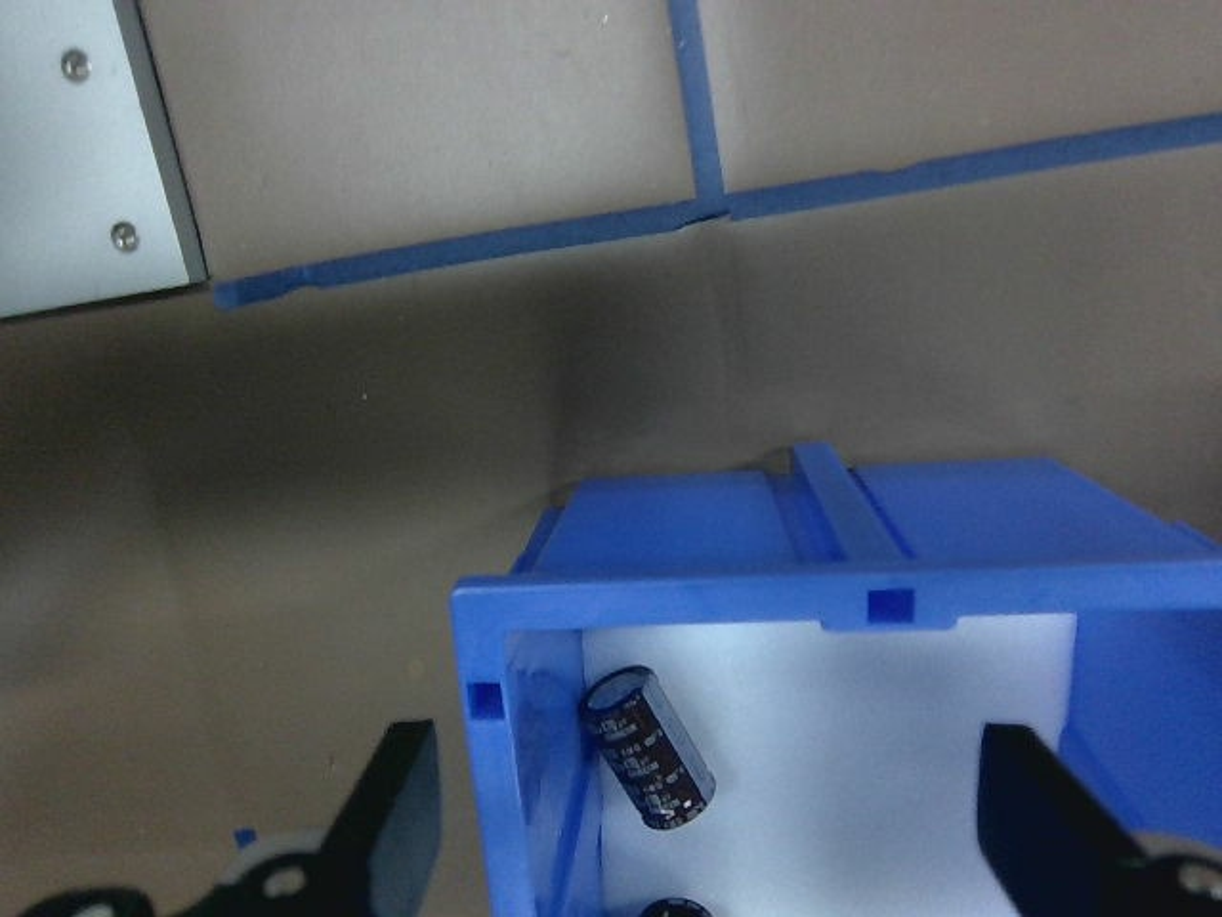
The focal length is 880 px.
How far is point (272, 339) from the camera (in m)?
0.338
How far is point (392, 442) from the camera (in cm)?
34.4
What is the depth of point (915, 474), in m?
0.318
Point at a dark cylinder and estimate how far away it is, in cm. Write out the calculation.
Location: (642, 740)
Edges: (605, 676), (688, 820)
Size in the image = √((688 − 605)² + (820 − 676)²) = 166 px
Physical size ≈ 5.7 cm
Distance from the camera = focal length × physical size / size in the image = 880 × 5.7 / 166 = 30.2 cm
